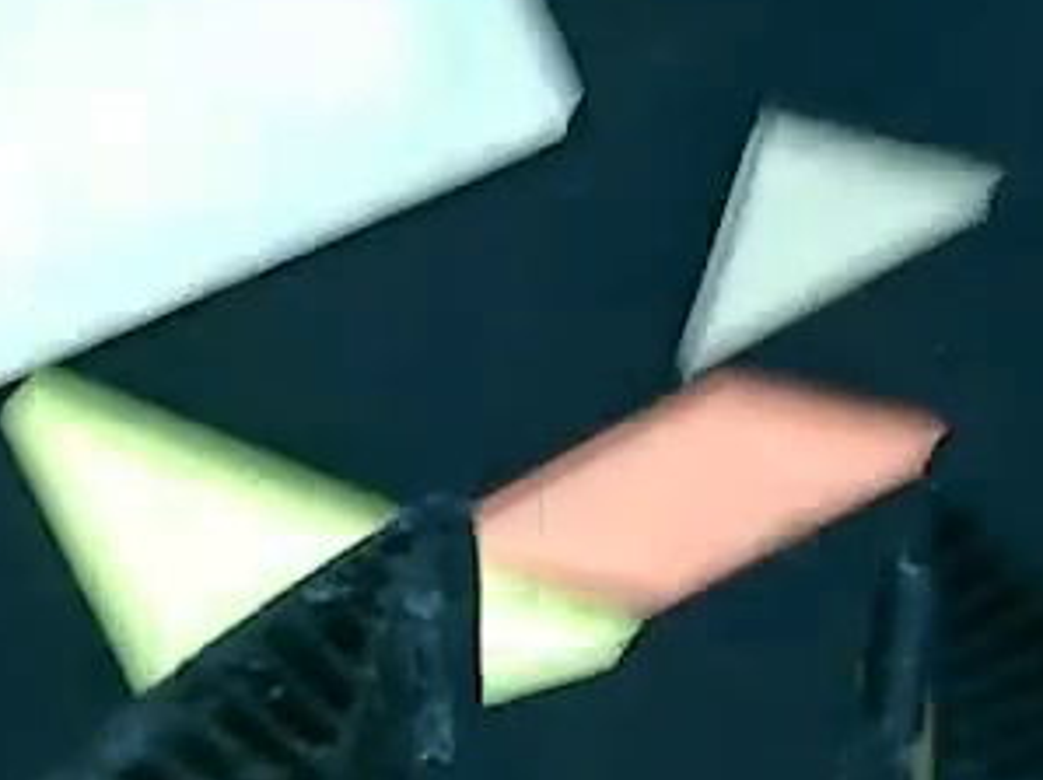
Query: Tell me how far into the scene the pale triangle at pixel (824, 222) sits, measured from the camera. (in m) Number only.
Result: 0.235
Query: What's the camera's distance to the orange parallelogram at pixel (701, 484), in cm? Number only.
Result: 24.5
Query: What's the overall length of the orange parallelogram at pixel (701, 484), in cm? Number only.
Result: 6.1
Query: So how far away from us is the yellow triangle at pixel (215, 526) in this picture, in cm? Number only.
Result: 23.2
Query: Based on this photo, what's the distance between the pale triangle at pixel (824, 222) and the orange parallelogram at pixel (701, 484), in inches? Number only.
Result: 1.8
